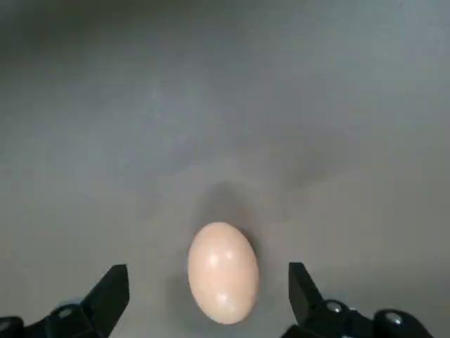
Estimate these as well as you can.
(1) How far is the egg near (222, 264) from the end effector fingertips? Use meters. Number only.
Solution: 0.013
